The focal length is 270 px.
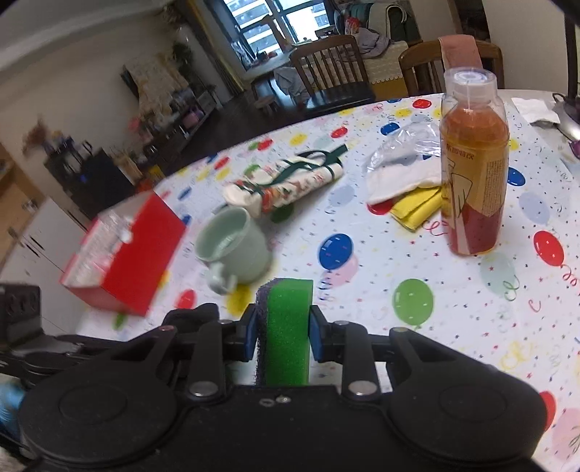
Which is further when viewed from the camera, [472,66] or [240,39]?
[240,39]

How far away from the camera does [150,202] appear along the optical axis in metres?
0.442

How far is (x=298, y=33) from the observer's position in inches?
143.48

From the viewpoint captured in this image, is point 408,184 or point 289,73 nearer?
point 408,184

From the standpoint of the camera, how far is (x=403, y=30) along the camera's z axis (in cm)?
125.5

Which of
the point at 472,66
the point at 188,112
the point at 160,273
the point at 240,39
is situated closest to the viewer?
the point at 160,273

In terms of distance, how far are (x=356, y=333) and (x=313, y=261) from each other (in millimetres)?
237

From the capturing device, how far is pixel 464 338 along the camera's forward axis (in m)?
0.199

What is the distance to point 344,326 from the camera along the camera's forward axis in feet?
0.352

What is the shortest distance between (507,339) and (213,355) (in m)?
0.252

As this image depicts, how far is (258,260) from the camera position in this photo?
33.4cm

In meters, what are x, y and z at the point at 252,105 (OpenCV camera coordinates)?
(-0.465, -2.045, 3.451)

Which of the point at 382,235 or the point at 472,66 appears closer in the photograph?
the point at 382,235

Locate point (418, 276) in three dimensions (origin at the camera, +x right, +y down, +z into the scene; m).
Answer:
(0.141, 0.029, 0.260)

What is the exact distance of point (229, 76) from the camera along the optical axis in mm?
4029

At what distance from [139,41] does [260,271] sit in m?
4.482

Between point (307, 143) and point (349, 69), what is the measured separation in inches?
53.41

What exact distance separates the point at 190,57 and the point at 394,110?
4.511 m

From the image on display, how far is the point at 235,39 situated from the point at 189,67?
1200 mm

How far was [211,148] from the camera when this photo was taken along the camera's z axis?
292.6 cm

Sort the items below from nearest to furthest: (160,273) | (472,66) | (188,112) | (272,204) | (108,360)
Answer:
1. (108,360)
2. (272,204)
3. (160,273)
4. (472,66)
5. (188,112)

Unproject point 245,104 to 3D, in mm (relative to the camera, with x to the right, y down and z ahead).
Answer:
(-587, -2159, 3623)

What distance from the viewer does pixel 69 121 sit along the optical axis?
187.5cm
